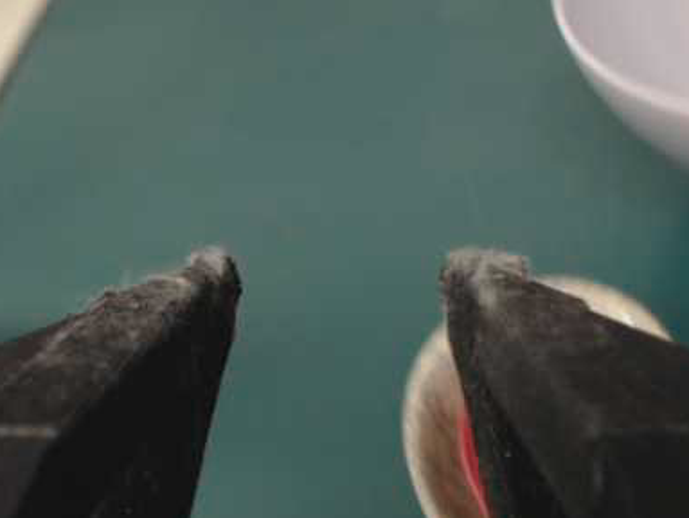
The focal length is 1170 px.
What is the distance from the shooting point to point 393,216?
36.9 cm

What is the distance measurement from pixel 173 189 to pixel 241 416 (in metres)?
0.126

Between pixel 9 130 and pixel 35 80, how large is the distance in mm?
42

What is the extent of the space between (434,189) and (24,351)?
0.884 ft

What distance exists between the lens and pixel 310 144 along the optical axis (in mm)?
416

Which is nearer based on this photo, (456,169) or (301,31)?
(456,169)

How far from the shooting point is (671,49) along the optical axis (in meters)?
0.345

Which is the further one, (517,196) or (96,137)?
(96,137)

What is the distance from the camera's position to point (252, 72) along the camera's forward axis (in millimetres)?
471

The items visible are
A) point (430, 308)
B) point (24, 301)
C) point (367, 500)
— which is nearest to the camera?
point (367, 500)

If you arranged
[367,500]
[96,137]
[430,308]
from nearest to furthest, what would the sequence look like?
[367,500]
[430,308]
[96,137]

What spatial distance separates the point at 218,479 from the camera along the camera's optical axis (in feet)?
0.999

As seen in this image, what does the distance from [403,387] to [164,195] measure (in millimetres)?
147

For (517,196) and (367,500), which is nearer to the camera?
(367,500)

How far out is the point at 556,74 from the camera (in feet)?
1.320

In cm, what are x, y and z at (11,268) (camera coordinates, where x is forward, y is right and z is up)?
(41.2, -11.7, -0.3)

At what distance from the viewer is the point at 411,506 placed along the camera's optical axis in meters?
0.279

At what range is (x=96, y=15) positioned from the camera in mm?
564

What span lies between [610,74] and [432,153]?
11.8 cm

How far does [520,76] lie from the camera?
408 millimetres

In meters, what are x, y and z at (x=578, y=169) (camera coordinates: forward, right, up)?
(0.358, 0.072, 0.027)

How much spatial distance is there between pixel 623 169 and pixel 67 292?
0.184 metres

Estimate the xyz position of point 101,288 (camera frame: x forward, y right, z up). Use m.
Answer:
(0.386, -0.080, -0.010)
